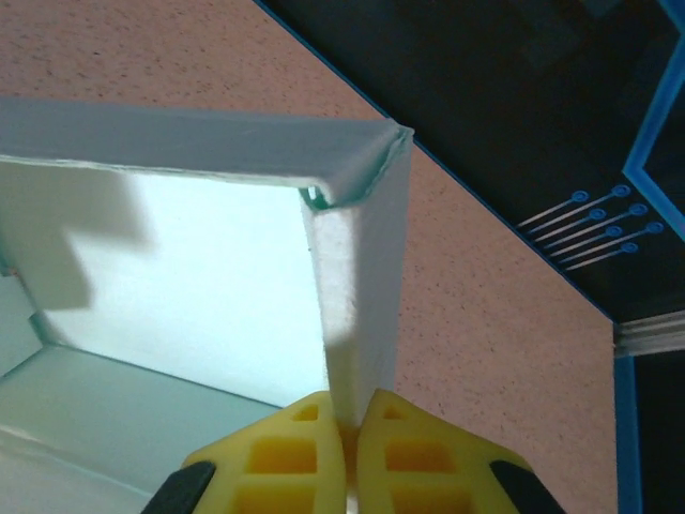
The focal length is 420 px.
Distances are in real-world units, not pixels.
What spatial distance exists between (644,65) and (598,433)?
0.42 m

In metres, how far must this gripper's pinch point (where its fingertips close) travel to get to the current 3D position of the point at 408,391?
0.30

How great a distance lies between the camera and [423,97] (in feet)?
1.60

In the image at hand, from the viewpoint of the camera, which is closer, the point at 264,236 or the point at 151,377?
the point at 264,236

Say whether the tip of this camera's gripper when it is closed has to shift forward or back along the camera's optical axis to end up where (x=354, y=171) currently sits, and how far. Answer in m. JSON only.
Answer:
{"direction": "back", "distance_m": 0.032}

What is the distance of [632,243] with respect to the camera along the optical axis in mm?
544

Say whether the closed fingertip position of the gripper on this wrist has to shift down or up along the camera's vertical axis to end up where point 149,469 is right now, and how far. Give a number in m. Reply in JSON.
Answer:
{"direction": "down", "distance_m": 0.035}

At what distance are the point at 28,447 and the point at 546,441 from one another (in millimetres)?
480

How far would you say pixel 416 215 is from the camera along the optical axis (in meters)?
0.47

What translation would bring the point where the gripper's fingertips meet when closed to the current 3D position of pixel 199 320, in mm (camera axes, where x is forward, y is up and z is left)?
(56, 13, 53)

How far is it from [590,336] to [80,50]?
667 mm

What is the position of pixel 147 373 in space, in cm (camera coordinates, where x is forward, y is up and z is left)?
(17.0, -4.6, 8.1)

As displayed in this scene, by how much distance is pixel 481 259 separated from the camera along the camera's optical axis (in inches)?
19.91

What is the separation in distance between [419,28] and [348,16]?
0.256 ft

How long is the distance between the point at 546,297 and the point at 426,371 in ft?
0.84

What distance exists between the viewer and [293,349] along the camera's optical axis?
5.58 inches

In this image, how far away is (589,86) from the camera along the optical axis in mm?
419

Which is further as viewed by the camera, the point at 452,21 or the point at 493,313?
the point at 493,313

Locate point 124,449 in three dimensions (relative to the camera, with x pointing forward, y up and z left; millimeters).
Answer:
(144, -65, 76)

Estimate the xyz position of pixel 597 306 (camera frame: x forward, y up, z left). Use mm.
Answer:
(650, -71, -397)

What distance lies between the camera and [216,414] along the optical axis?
0.15m

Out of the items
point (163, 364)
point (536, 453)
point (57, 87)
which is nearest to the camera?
point (163, 364)

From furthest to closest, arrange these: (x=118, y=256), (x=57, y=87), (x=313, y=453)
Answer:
(x=57, y=87) → (x=118, y=256) → (x=313, y=453)

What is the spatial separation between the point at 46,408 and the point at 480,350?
0.39m

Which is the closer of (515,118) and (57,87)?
(57,87)

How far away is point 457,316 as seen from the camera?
44.8 centimetres

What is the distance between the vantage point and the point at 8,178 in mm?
137
